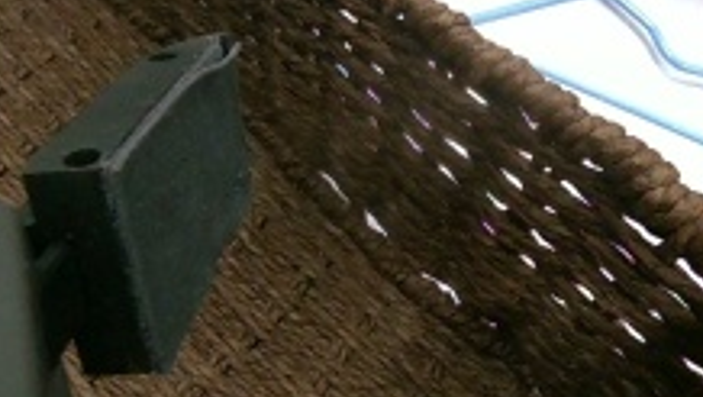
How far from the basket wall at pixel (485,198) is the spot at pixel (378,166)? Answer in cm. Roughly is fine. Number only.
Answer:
4
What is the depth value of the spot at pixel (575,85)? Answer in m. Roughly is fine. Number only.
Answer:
0.28
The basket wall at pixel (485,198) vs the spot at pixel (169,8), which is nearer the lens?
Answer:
basket wall at pixel (485,198)
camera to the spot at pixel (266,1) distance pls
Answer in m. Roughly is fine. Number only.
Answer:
0.18
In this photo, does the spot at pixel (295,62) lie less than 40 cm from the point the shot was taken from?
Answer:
Yes.
